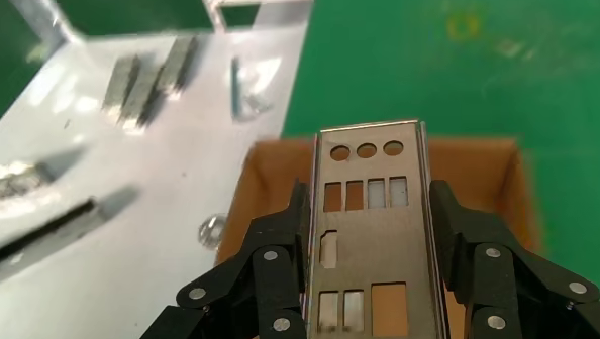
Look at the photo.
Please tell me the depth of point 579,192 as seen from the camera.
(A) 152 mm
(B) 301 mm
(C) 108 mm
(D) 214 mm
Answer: B
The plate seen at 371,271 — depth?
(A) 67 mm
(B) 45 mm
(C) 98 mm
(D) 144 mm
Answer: D
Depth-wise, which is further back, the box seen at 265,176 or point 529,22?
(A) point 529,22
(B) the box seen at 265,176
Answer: A
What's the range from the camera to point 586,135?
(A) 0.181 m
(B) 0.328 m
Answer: B
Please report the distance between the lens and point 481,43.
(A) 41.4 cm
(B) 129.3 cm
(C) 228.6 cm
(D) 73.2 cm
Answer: A
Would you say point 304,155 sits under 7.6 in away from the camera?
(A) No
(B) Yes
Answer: A
